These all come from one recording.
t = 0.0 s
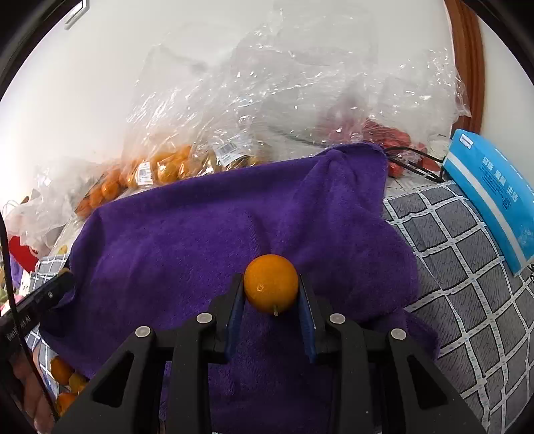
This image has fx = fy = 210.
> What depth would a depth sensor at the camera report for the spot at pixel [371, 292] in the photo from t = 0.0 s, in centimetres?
~9 cm.
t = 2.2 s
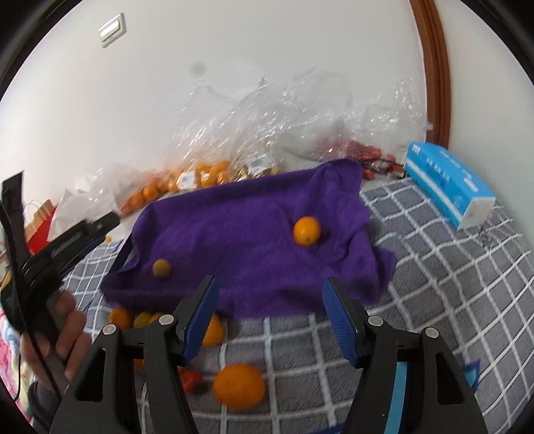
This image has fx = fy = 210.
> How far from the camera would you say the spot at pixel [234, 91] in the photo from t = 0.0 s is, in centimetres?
~21 cm.
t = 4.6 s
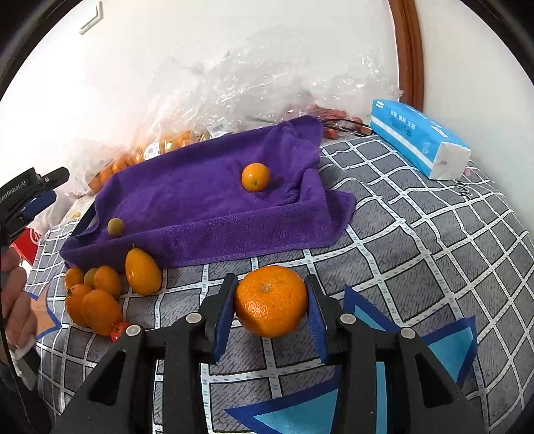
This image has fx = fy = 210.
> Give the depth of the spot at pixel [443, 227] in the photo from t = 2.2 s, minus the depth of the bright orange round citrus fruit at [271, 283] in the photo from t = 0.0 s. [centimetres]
10 cm.
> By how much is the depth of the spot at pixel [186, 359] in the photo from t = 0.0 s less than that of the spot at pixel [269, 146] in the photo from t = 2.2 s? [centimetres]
28 cm.
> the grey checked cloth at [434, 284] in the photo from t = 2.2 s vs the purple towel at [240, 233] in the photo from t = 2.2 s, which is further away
The purple towel.
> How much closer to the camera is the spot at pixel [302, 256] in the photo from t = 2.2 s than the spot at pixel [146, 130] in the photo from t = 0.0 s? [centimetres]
4 cm.
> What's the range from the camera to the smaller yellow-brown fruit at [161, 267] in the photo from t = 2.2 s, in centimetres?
~23 cm.
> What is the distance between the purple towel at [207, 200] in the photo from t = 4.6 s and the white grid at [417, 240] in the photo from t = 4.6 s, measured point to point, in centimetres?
~21 cm.
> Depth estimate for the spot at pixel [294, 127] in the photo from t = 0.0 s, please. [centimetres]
~22 cm.
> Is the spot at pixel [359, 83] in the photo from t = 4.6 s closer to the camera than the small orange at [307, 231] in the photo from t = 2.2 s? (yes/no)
No.
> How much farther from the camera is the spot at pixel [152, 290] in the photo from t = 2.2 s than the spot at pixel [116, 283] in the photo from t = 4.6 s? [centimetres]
8 cm.
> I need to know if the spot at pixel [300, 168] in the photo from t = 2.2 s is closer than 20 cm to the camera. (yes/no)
No.
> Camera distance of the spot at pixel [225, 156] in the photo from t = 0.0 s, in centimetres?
~24 cm.
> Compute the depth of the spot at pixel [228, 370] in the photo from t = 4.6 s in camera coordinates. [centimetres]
~10 cm.
